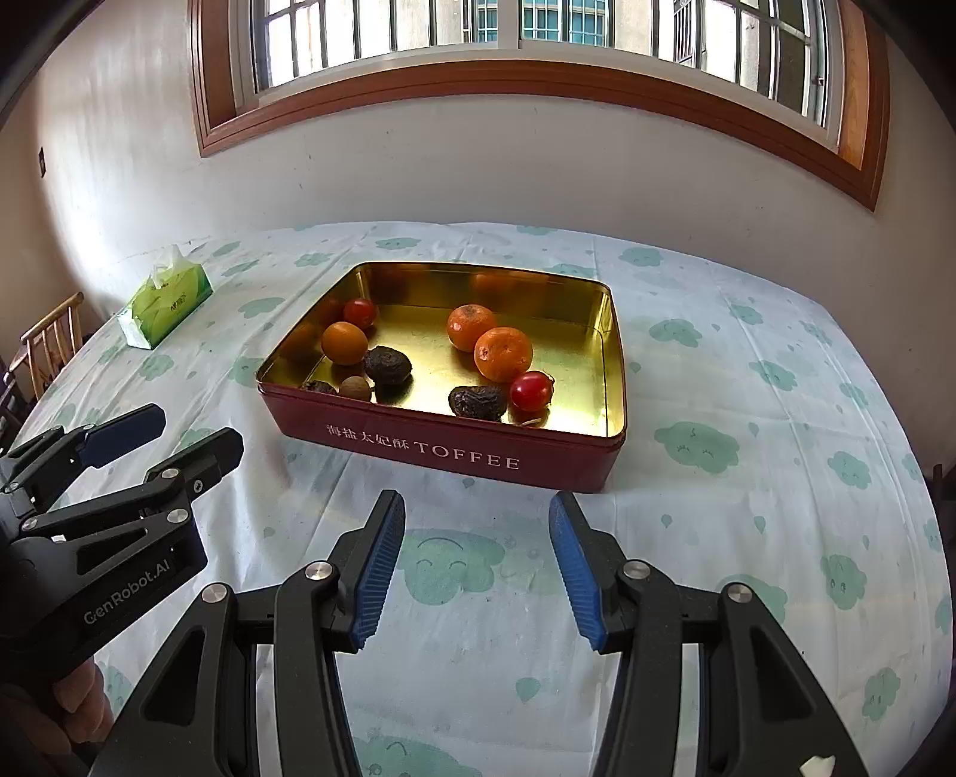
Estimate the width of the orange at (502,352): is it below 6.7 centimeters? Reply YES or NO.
YES.
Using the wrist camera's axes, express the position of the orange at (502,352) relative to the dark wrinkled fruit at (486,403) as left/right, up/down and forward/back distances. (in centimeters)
1.2 centimeters right, 3.6 centimeters up and 2.8 centimeters forward.
